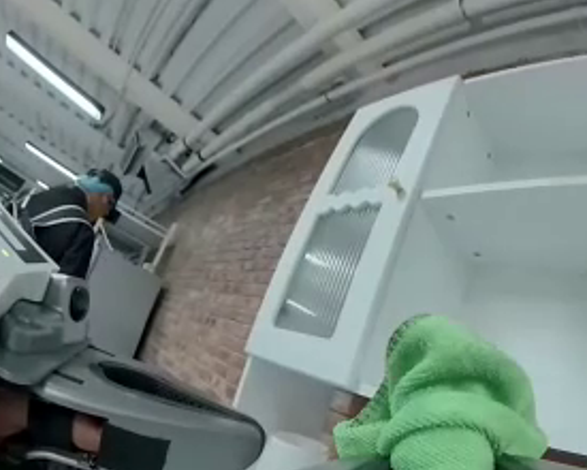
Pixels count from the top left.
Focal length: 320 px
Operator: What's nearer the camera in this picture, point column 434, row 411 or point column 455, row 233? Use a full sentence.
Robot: Out of point column 434, row 411 and point column 455, row 233, closest to the camera is point column 434, row 411.
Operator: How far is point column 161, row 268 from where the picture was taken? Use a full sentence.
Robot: Point column 161, row 268 has a depth from the camera of 298.5 centimetres.
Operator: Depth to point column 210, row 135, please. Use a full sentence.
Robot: Point column 210, row 135 has a depth from the camera of 261.0 centimetres.
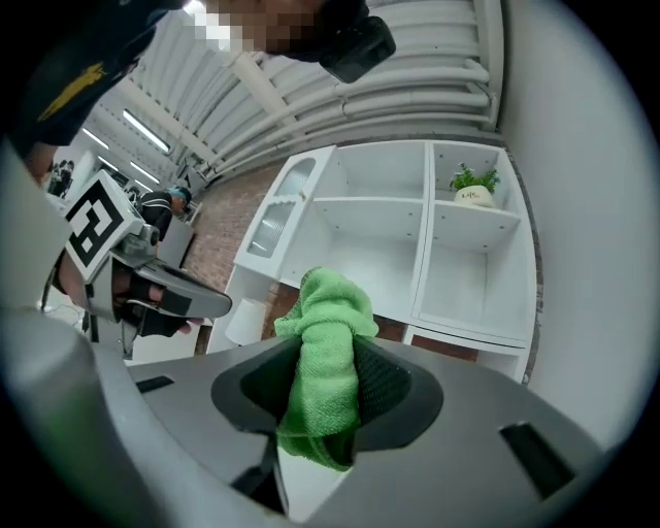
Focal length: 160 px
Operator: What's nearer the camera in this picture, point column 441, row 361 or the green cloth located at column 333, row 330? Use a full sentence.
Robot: Out of point column 441, row 361 and the green cloth located at column 333, row 330, closest to the camera is point column 441, row 361.
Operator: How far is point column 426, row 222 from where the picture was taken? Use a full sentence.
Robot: Point column 426, row 222 has a depth from the camera of 36.0 centimetres.
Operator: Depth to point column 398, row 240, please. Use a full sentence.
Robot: Point column 398, row 240 has a depth from the camera of 61.7 centimetres.
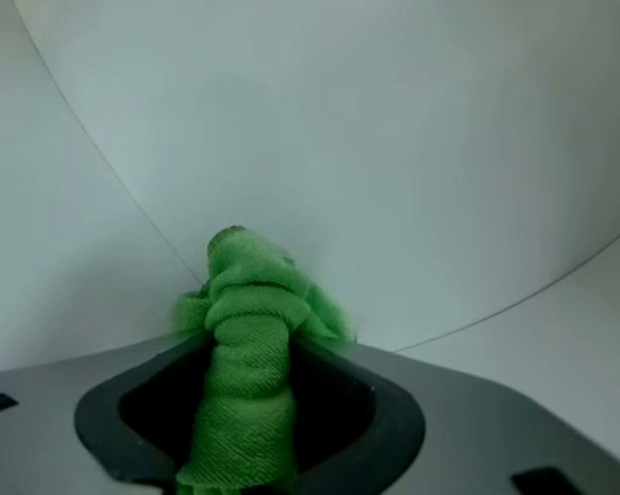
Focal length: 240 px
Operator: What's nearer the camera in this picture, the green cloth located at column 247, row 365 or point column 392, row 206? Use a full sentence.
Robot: Out of the green cloth located at column 247, row 365 and point column 392, row 206, closest to the camera is the green cloth located at column 247, row 365.
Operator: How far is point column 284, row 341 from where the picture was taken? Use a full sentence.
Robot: Point column 284, row 341 has a depth from the camera of 9.3 centimetres.
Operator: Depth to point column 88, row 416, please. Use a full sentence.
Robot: Point column 88, row 416 has a depth from the camera of 3.4 centimetres.
